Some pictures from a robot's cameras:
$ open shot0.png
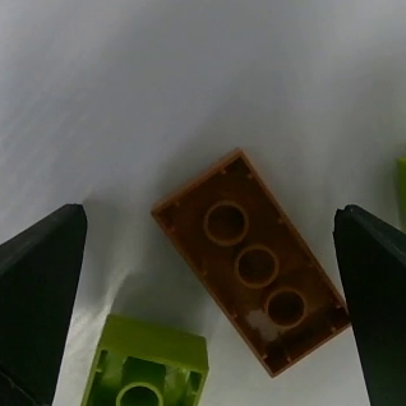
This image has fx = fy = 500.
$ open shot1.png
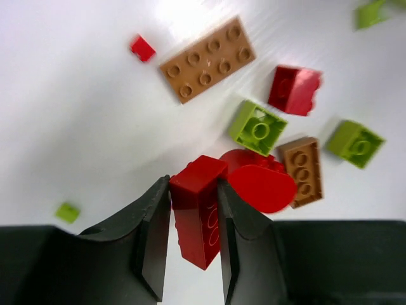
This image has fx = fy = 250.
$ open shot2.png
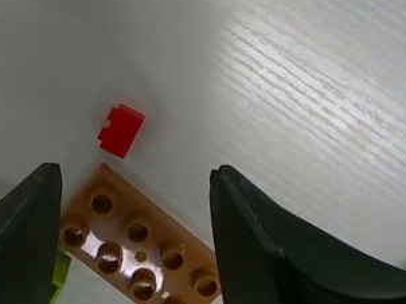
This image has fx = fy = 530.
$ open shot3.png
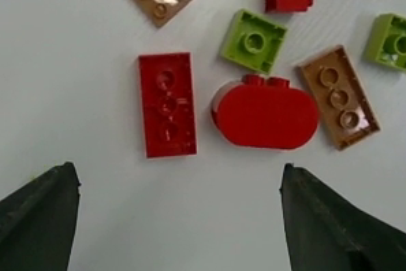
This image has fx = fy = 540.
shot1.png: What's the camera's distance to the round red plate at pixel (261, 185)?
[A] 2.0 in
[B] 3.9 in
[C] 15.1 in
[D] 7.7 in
D
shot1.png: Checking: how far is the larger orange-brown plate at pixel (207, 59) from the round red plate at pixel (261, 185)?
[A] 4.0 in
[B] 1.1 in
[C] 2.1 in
A
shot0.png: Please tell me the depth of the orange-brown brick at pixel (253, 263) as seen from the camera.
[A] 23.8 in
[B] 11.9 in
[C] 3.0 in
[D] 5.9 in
D
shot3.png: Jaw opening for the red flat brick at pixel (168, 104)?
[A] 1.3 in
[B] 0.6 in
A
